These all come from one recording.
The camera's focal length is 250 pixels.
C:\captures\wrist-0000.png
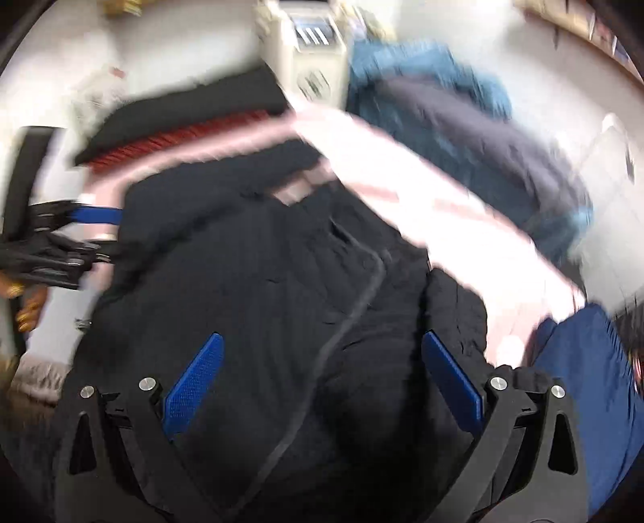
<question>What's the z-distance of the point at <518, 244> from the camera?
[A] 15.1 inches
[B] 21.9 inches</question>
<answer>A</answer>
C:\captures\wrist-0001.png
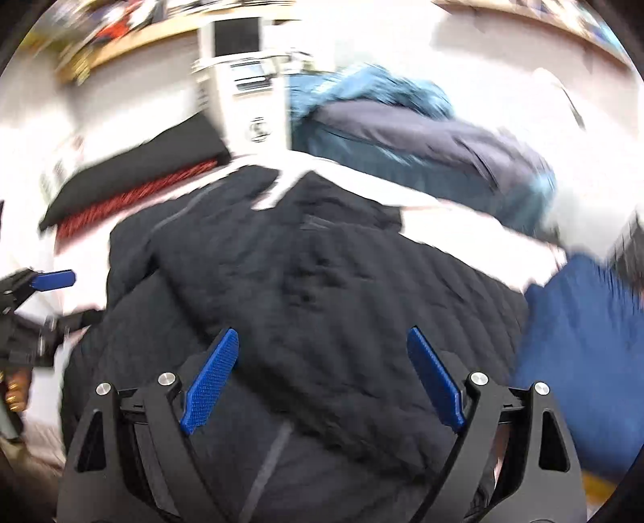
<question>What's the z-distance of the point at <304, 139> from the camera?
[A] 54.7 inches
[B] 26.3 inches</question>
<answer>A</answer>
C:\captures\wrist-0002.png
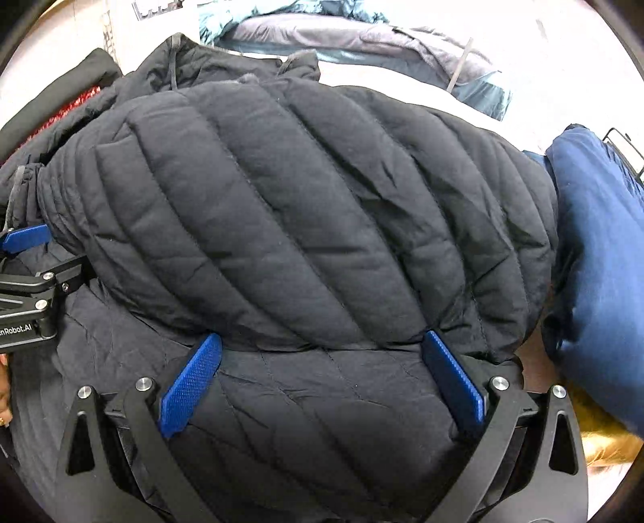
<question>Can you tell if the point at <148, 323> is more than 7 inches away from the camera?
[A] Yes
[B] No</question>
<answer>B</answer>
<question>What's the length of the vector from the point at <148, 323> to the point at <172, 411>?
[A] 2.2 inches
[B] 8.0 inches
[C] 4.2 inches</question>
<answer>A</answer>
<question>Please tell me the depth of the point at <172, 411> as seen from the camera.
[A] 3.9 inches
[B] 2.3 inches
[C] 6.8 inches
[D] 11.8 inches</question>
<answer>B</answer>
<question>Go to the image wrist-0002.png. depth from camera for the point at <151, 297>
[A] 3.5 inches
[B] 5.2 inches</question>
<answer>A</answer>
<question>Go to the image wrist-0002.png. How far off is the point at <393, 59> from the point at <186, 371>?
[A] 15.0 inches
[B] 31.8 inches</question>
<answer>B</answer>
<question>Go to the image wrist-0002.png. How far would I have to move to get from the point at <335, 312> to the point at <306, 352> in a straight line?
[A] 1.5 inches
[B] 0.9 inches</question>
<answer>B</answer>
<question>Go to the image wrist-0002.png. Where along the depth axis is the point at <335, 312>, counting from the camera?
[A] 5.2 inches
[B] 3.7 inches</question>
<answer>B</answer>
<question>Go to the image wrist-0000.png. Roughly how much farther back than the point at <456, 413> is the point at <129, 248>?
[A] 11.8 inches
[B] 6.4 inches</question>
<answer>B</answer>
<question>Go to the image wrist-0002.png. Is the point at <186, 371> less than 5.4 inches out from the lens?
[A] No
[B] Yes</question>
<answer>B</answer>
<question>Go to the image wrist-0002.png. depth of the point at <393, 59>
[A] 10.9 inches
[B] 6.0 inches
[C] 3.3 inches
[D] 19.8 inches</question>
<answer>D</answer>
